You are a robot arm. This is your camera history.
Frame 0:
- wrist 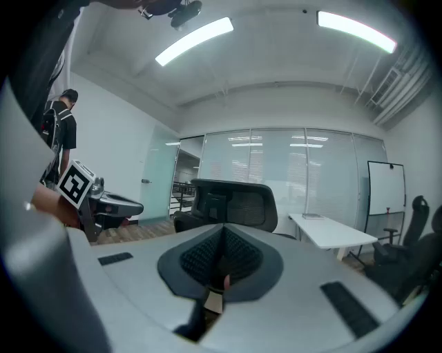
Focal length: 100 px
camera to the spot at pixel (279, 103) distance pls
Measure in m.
1.76m
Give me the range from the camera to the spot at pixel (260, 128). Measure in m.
1.88m
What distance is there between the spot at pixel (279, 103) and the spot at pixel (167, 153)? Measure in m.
2.85m
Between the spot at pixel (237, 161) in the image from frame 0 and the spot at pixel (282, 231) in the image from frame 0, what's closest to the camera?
the spot at pixel (282, 231) in the image from frame 0
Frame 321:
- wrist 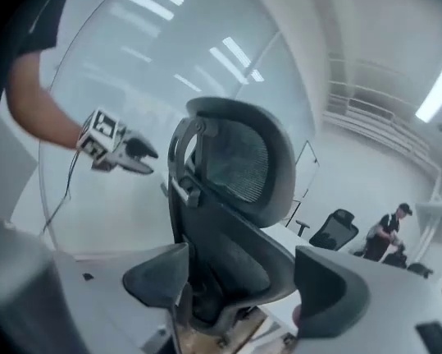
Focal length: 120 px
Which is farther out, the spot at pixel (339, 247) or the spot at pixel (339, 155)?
the spot at pixel (339, 155)
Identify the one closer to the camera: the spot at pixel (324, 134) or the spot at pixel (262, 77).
the spot at pixel (262, 77)
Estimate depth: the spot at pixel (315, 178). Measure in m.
2.09m
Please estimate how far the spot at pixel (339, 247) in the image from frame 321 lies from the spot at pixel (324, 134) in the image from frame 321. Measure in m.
2.29m
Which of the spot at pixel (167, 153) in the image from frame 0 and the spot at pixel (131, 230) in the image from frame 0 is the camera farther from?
the spot at pixel (167, 153) in the image from frame 0
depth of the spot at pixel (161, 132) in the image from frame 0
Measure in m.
2.26m
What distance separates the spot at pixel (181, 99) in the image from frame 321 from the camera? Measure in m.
0.70m
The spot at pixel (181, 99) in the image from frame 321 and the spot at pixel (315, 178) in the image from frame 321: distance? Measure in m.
2.61m
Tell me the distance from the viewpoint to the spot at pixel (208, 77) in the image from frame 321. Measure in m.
0.72m
